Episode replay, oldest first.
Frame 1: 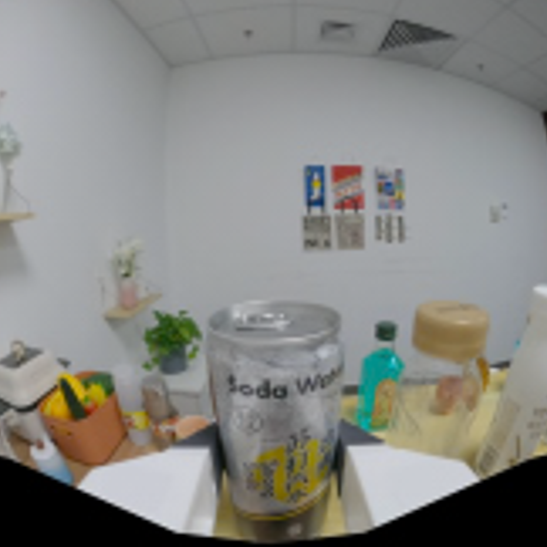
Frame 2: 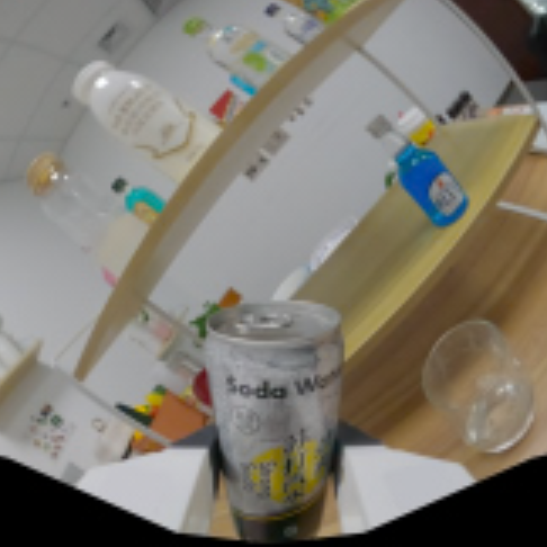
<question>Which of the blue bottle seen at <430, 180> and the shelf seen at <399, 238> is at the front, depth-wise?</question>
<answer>The blue bottle</answer>
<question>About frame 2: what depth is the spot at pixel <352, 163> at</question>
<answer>6.2 ft</answer>
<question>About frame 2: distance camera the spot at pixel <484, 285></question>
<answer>1.0 ft</answer>
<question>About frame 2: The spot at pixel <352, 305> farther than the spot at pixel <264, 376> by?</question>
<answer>0.6 ft</answer>
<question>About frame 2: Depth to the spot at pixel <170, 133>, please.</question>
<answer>0.6 ft</answer>
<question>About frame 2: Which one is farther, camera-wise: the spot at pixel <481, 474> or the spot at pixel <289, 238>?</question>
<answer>The spot at pixel <289, 238></answer>
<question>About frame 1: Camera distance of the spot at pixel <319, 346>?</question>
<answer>0.3 ft</answer>
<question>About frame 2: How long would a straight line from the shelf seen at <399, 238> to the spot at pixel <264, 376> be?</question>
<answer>0.7 ft</answer>
